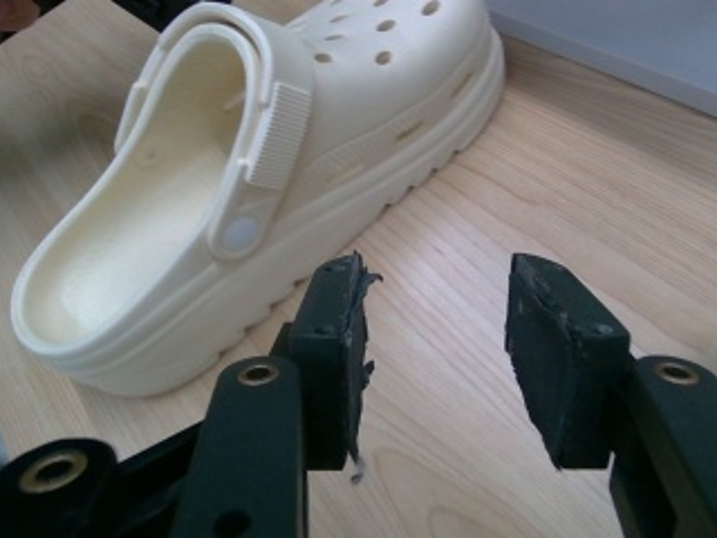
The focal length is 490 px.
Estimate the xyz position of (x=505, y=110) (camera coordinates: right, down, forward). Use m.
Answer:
(0.080, -0.086, 0.257)

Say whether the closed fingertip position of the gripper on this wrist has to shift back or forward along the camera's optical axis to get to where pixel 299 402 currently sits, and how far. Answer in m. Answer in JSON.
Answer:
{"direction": "back", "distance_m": 0.045}

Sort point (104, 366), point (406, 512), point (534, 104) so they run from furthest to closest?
point (534, 104)
point (104, 366)
point (406, 512)

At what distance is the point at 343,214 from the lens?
0.228 meters

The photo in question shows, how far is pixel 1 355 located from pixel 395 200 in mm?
223

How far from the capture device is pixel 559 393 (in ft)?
0.249

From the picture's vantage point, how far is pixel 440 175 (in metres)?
0.249

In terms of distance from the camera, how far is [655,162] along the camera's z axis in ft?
0.713

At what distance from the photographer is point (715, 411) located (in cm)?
5.9

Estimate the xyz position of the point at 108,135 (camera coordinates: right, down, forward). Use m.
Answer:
(-0.168, -0.091, 0.343)

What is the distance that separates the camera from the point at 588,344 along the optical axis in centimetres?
7.0

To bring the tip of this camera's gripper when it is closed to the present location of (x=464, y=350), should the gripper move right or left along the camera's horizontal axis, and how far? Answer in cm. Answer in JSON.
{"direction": "right", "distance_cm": 2.7}

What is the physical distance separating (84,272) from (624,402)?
0.752 ft

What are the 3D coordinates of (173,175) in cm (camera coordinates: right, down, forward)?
(-8.9, -4.5, 24.4)

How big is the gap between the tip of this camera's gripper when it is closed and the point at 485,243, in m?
0.119

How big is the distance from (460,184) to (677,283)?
0.351 ft

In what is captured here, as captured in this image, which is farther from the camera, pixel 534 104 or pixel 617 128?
pixel 534 104

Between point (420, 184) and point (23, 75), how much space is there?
0.363 m

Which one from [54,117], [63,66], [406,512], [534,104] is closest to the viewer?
[406,512]

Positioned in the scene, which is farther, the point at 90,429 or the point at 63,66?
the point at 63,66

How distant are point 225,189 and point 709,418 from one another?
16.2cm

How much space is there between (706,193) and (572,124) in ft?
0.235

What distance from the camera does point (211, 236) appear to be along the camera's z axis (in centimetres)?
18.8

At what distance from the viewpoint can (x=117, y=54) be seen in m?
0.392

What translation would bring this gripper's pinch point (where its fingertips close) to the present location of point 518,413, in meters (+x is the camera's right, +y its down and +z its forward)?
(0.044, 0.049, 0.071)

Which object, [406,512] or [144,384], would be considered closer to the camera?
[406,512]

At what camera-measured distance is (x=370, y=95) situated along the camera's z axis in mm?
202
